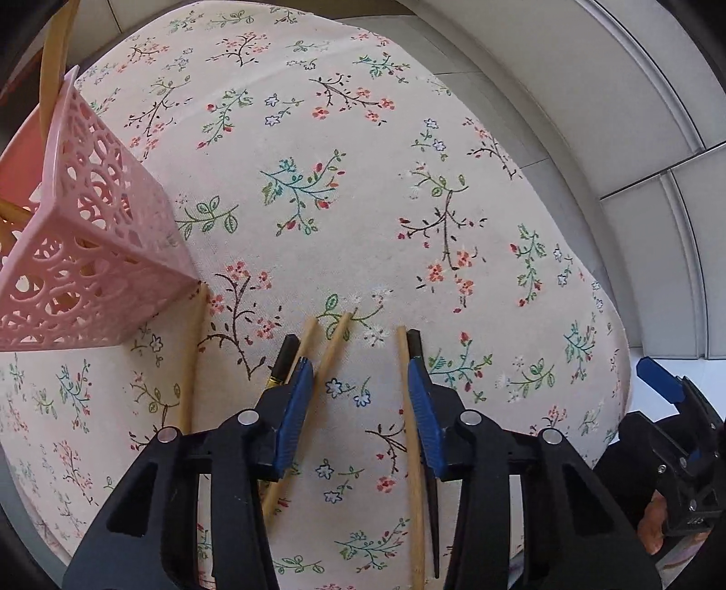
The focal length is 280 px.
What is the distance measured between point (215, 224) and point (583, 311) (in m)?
0.252

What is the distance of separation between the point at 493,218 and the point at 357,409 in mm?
135

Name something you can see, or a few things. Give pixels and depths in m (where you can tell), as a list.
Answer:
- pink lattice holder (86, 254)
- wooden chopstick (334, 350): 0.129 m
- black chopstick (282, 361): 0.122 m
- flowered tablecloth (409, 191): 0.147 m

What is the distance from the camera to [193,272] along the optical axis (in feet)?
0.385

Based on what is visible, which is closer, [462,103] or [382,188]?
[382,188]

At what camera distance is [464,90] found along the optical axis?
1.616ft

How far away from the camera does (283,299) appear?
13.0 centimetres

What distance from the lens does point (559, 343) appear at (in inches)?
6.17

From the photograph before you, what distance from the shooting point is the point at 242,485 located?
51mm

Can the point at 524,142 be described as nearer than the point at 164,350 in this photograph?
No

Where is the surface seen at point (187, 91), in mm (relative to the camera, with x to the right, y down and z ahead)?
(-126, -148, 130)

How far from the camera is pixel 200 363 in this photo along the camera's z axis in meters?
0.120

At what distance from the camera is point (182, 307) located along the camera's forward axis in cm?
12.1

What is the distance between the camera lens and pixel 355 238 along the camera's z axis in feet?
0.457

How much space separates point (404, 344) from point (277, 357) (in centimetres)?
6.2

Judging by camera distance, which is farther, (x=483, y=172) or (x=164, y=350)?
(x=483, y=172)

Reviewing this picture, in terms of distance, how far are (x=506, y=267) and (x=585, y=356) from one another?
0.347 feet

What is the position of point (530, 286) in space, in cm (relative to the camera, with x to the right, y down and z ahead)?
(10.7, -0.7, 15.6)
